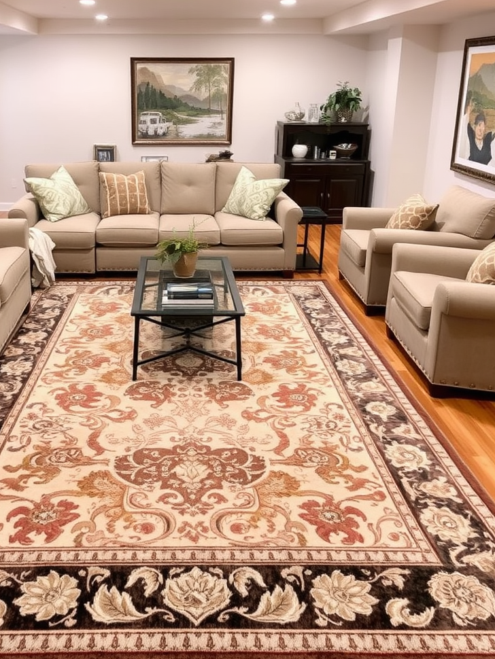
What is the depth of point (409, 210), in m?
4.613
